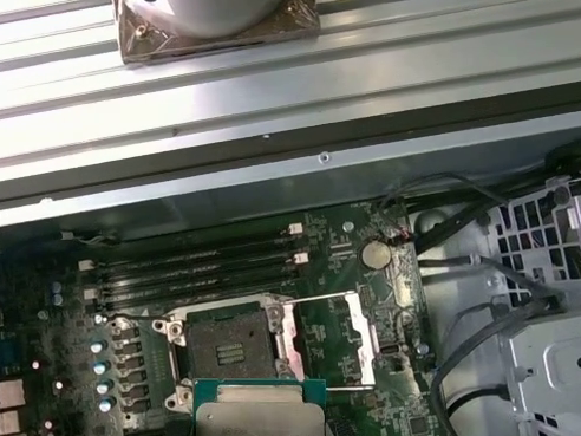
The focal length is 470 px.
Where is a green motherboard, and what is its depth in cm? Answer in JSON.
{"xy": [98, 372], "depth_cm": 32.5}
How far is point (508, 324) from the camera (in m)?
0.262
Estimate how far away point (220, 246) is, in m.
0.336
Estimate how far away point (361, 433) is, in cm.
32.6
